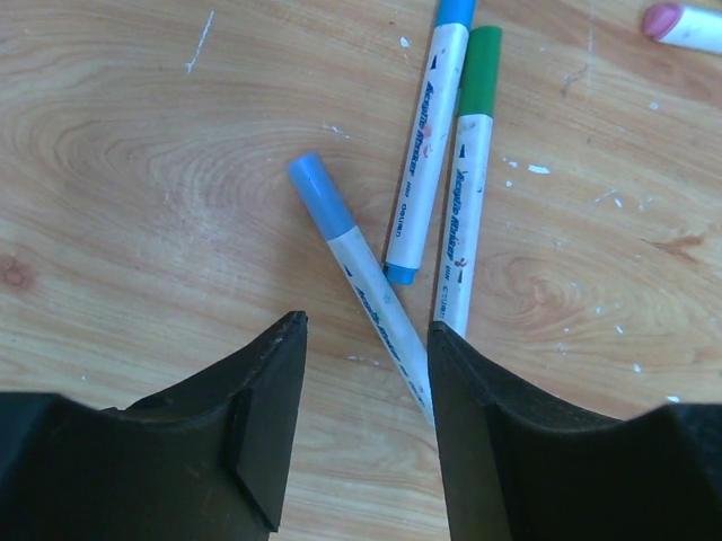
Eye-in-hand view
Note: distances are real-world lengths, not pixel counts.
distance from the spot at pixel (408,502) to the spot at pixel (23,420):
185 mm.
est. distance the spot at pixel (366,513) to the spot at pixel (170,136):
169 mm.
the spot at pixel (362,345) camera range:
175 mm.
